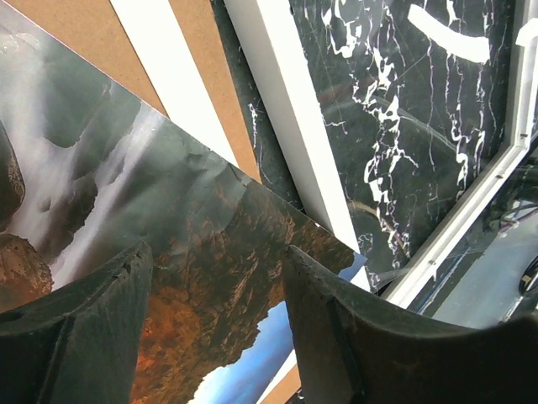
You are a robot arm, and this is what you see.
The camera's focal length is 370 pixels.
Q1. how far left or right do the fingers have to go to be in line with the white strip located at (147,17)
Answer in a sentence.
A1. With respect to the gripper tips, the lateral displacement of the white strip located at (147,17) is 3 cm to the left.

